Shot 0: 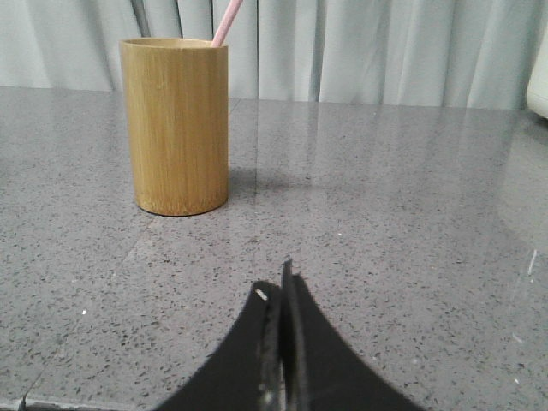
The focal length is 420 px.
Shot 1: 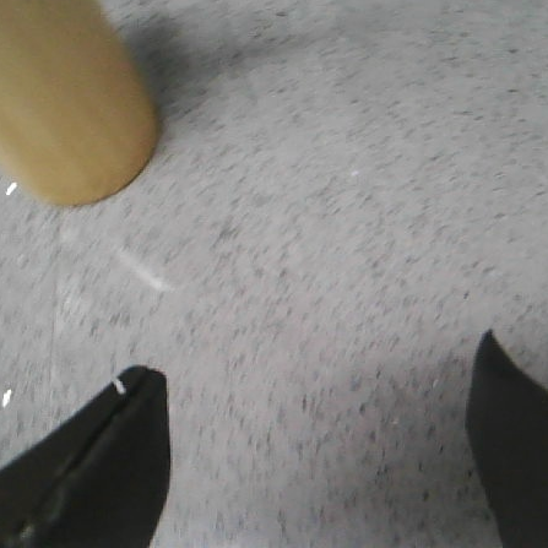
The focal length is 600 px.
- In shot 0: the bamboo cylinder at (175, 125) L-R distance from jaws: left 8 cm
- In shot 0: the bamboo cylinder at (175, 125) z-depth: 31 cm
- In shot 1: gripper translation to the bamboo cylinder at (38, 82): left 11 cm, then up 4 cm, then forward 14 cm
